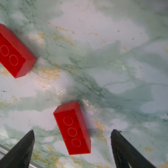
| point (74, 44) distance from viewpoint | 12 centimetres. |
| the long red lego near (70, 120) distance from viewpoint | 12 centimetres. |
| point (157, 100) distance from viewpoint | 13 centimetres. |
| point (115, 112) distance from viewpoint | 14 centimetres. |
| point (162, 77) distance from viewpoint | 12 centimetres. |
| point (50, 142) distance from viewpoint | 16 centimetres. |
